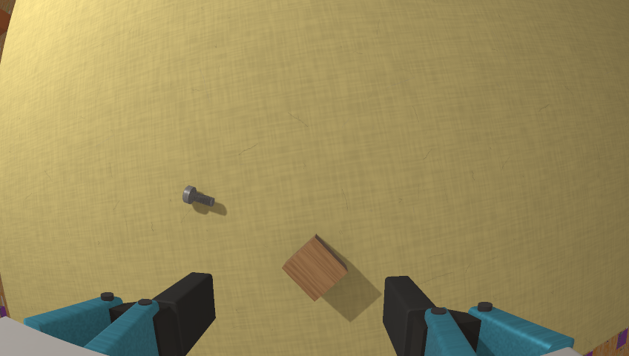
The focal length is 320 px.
> depth of the block at (315,268)
[1] 0.356 m [2] 0.146 m [3] 0.556 m [4] 0.228 m
4
> depth of the bolt at (196,196)
[1] 0.171 m [2] 0.250 m
2
> depth of the spot at pixel (277,2)
[1] 0.392 m [2] 0.272 m
2
> depth of the spot at pixel (133,0)
[1] 0.280 m [2] 0.505 m [3] 0.155 m [4] 0.911 m
1
